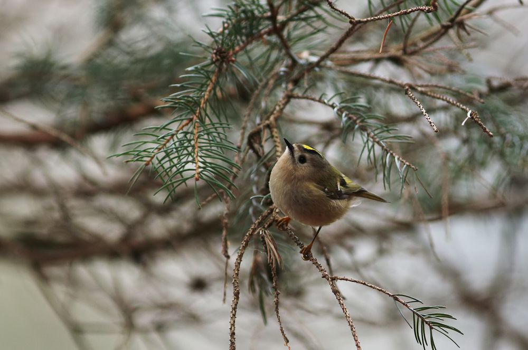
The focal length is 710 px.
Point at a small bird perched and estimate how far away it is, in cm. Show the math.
Pixel: (311, 189)
Edge pixels: (275, 164), (345, 213)
Apparent span = √((345 - 275)² + (213 - 164)²) = 85 px
Real span ≈ 6.0 cm
Distance from the camera = focal length · real span / apparent span = 710 · 6.0 / 85 = 50.1 cm
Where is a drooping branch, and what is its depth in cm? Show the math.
Pixel: (358, 123)
Edge pixels: (290, 93), (417, 168)
Apparent span = √((417 - 290)² + (168 - 93)²) = 147 px
Real span ≈ 9.3 cm
Distance from the camera = focal length · real span / apparent span = 710 · 9.3 / 147 = 44.9 cm
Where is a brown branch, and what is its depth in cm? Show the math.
Pixel: (420, 91)
Edge pixels: (323, 64), (492, 134)
Apparent span = √((492 - 323)² + (134 - 64)²) = 183 px
Real span ≈ 11.2 cm
Distance from the camera = focal length · real span / apparent span = 710 · 11.2 / 183 = 43.5 cm
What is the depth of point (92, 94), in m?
0.70
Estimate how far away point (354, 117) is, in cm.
45.8
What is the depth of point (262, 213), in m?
0.48
